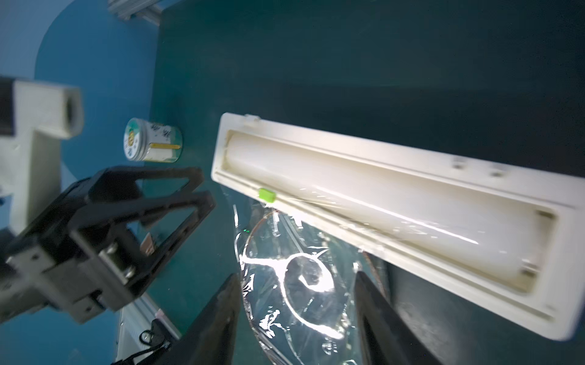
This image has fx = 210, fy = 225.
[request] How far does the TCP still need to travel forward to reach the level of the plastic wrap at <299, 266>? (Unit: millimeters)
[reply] 146 mm.
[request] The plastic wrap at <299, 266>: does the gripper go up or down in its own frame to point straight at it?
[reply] Down.
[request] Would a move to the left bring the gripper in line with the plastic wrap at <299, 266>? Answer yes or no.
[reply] No.
